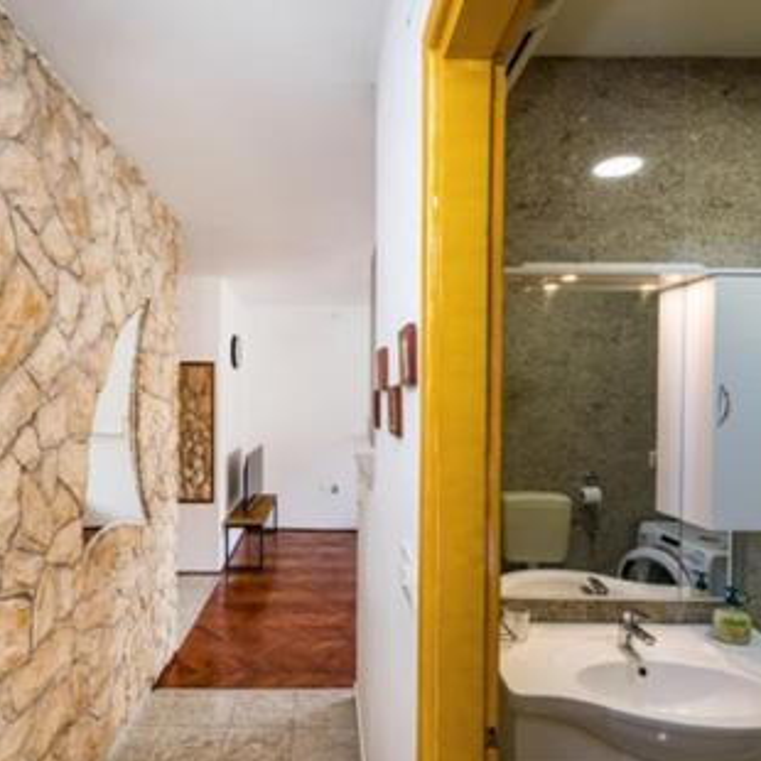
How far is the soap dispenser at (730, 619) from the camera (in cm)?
164.4
